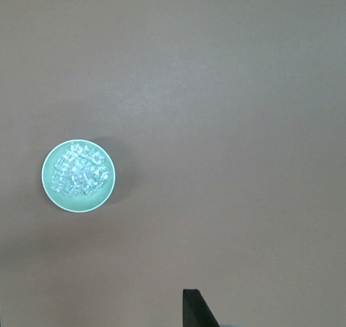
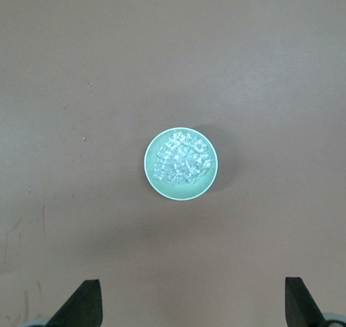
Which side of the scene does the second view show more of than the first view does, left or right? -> left
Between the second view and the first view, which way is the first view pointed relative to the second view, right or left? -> right
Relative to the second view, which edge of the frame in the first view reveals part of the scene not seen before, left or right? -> right
